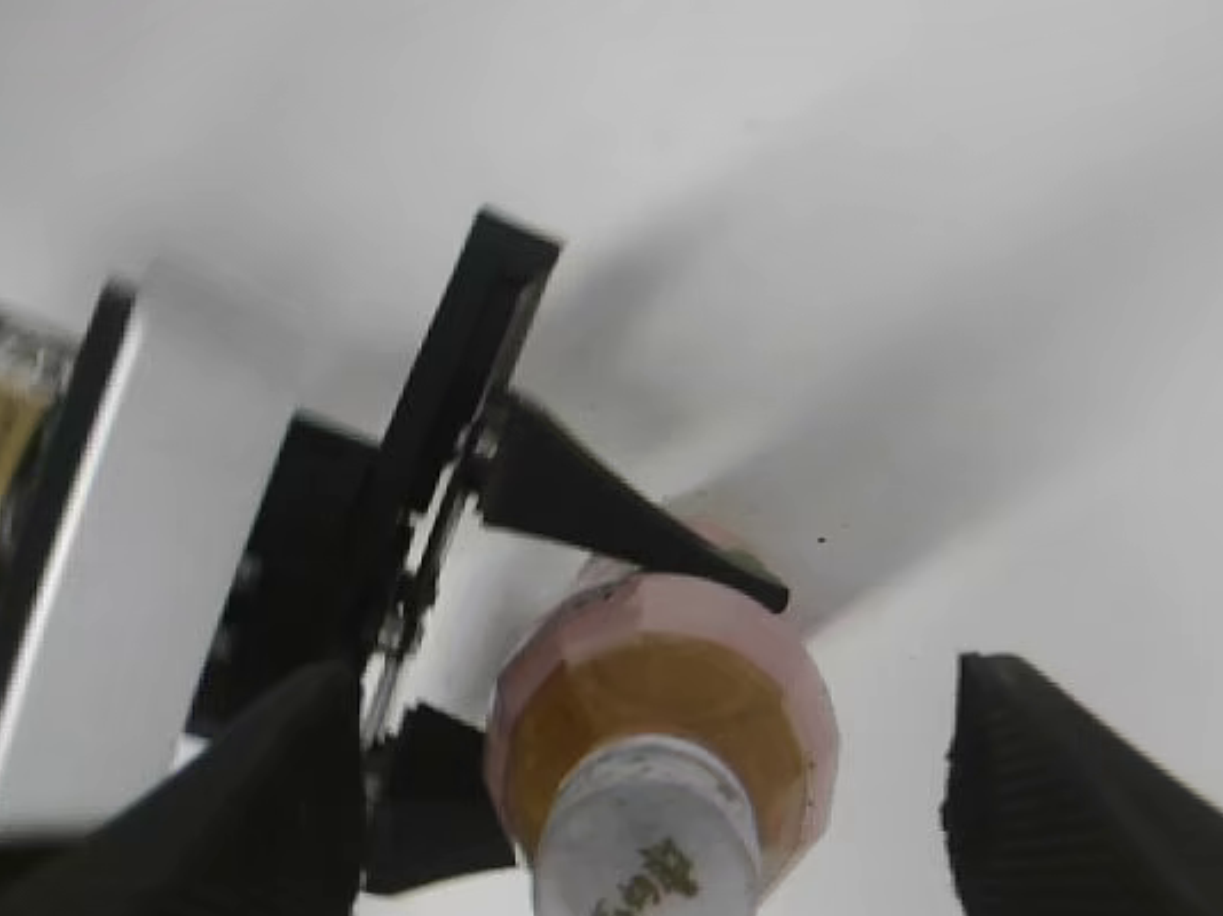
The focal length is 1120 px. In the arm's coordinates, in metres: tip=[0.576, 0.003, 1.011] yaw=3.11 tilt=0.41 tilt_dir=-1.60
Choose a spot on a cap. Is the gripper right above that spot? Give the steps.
Cap: pixel (644, 894)
Going straight down, the gripper lands at: (660, 670)
Offset right in the image ≈ -0.002 m
Offset up in the image ≈ -0.020 m
Image right, in the arm's axes = (cos(yaw), sin(yaw)) = (cos(3.11), sin(3.11)) = (-1.000, 0.032)
Image up, in the arm's axes = (-sin(yaw), cos(yaw)) = (-0.032, -1.000)
Move = offset right × image right + offset up × image up = -0.002 × (-1.000, 0.032) + (-0.020) × (-0.032, -1.000) = (0.003, 0.020) m
Goal = tip + move = (0.576, 0.003) + (0.003, 0.020) = (0.579, 0.023) m
Distance to move = √(0.003² + 0.020²) = 0.02022 m
Lined up (within 0.02 m)? 0.02022 ≥ 0.02, so no
